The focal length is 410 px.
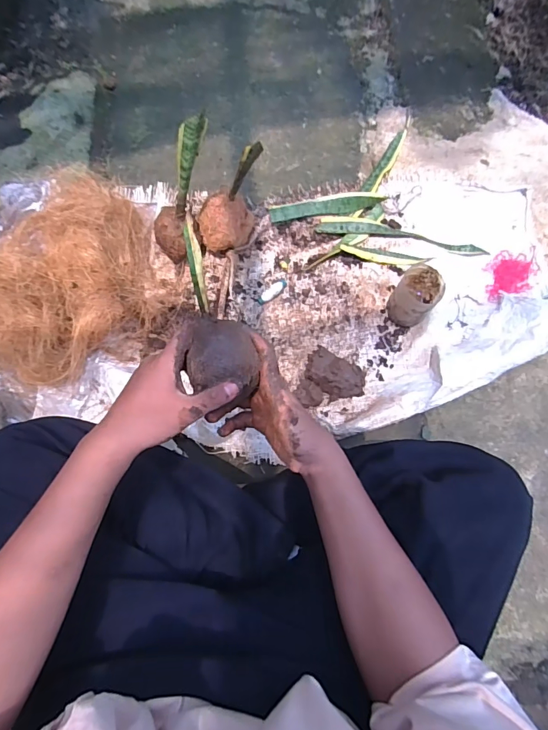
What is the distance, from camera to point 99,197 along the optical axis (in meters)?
0.673

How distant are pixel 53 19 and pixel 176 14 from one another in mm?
275

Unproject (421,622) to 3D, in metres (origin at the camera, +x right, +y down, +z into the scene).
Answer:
(0.130, 0.226, 0.361)

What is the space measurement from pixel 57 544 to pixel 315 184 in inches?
28.03

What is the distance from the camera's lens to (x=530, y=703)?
0.612 meters

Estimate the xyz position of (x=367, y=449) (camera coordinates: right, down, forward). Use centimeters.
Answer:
(11.1, 10.1, 48.6)

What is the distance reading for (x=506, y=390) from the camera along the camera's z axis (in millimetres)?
688

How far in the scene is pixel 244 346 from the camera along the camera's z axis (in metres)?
0.401

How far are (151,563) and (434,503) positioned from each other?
31.2 cm

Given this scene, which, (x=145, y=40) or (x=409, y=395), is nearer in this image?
(x=409, y=395)

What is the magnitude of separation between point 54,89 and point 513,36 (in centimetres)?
95.4

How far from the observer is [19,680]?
0.980 ft

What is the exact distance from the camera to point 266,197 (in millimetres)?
762

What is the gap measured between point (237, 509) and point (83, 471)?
23.1 cm

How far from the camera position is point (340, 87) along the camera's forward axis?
82.8 centimetres

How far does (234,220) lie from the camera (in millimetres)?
681

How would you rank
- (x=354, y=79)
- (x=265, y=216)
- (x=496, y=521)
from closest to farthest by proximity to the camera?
(x=496, y=521)
(x=265, y=216)
(x=354, y=79)

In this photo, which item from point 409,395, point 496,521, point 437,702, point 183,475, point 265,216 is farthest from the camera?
point 265,216

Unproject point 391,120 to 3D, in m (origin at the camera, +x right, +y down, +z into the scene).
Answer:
(0.233, -0.483, 0.812)

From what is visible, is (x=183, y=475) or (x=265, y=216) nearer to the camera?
(x=183, y=475)

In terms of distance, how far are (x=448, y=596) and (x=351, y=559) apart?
10.9cm

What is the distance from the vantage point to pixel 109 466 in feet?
1.145

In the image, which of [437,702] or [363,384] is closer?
[437,702]
